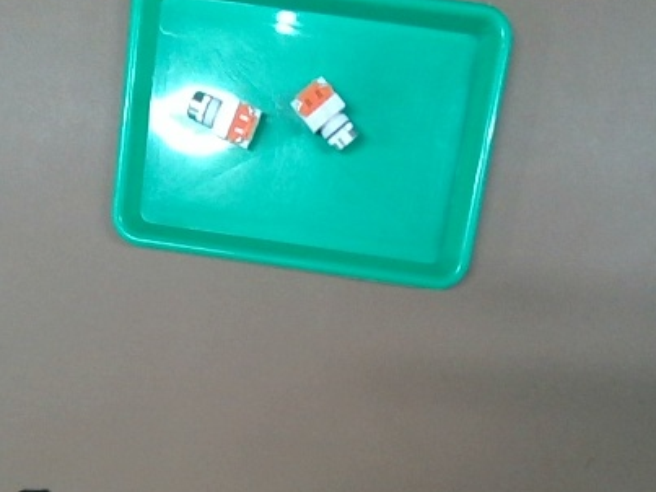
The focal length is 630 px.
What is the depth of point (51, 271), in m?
0.630
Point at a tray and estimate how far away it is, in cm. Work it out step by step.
Location: (404, 158)
Edge pixels: (122, 101), (490, 151)
Size in the image = √((490 − 122)² + (151 − 101)²) = 371 px
Physical size ≈ 33.7 cm
Depth = focal length × physical size / size in the image = 630 × 33.7 / 371 = 57.2 cm
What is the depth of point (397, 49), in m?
0.577
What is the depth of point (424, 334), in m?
0.624
